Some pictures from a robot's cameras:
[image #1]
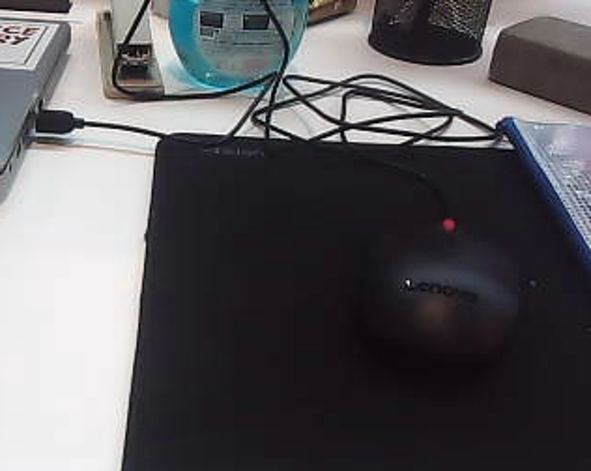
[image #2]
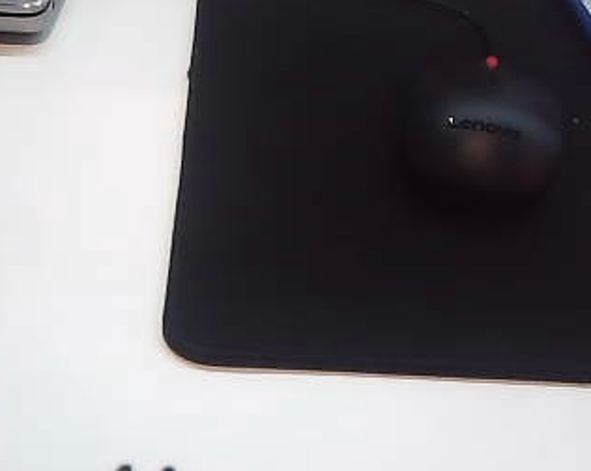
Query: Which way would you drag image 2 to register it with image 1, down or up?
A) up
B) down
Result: B) down
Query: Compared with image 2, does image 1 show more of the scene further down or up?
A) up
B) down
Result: A) up
